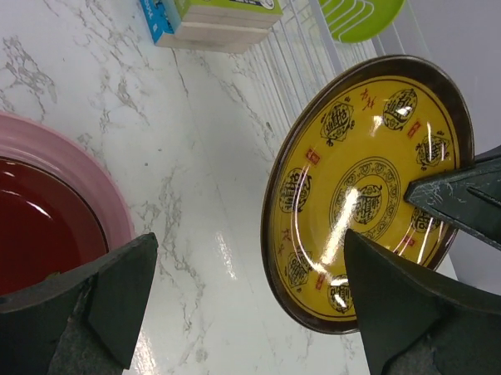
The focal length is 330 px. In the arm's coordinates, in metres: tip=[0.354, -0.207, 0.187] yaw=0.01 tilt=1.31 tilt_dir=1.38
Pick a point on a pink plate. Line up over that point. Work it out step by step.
Pink plate: at (10, 136)
Going straight down, the gripper lands at: (248, 241)
Gap right in the picture ≈ -0.108 m
Gap up in the picture ≈ 0.093 m
Picture right, in the arm's axes = (cos(yaw), sin(yaw)) = (cos(0.01), sin(0.01)) = (1.000, 0.010)
Picture up, in the arm's axes = (-sin(yaw), cos(yaw)) = (-0.010, 1.000)
Move = gap right * picture right + gap up * picture up = -0.108 * (1.000, 0.010) + 0.093 * (-0.010, 1.000) = (-0.109, 0.092) m
New position = tip + move = (0.354, -0.207) + (-0.109, 0.092) = (0.245, -0.115) m
Length of the move = sqrt((-0.109)^2 + 0.092^2) = 0.143 m
Lined up before moving (within 0.02 m)? 0.143 >= 0.02, so no
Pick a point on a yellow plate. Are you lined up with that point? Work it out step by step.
Yellow plate: at (386, 126)
Going straight down, the gripper lands at: (248, 241)
Gap right in the picture ≈ 0.065 m
Gap up in the picture ≈ 0.065 m
Picture right, in the arm's axes = (cos(yaw), sin(yaw)) = (cos(0.01), sin(0.01)) = (1.000, 0.010)
Picture up, in the arm's axes = (-sin(yaw), cos(yaw)) = (-0.010, 1.000)
Move = gap right * picture right + gap up * picture up = 0.065 * (1.000, 0.010) + 0.065 * (-0.010, 1.000) = (0.064, 0.066) m
New position = tip + move = (0.354, -0.207) + (0.064, 0.066) = (0.418, -0.141) m
Length of the move = sqrt(0.064^2 + 0.066^2) = 0.092 m
Lined up (within 0.02 m)? 0.092 >= 0.02, so no
